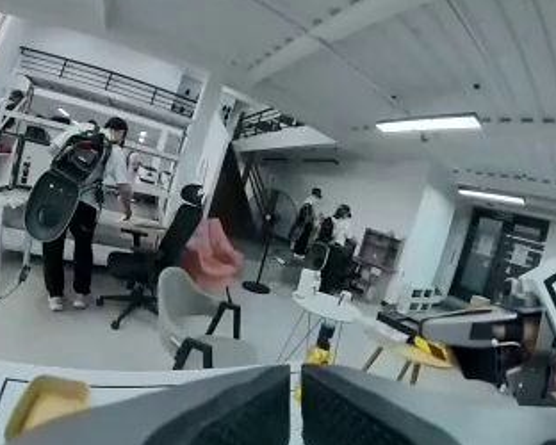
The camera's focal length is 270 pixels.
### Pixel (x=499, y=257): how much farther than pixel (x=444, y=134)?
0.71 metres

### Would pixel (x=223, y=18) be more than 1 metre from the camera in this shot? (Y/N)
Y

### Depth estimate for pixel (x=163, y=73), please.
6.94 metres

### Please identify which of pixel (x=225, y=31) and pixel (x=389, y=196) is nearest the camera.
Pixel (x=225, y=31)

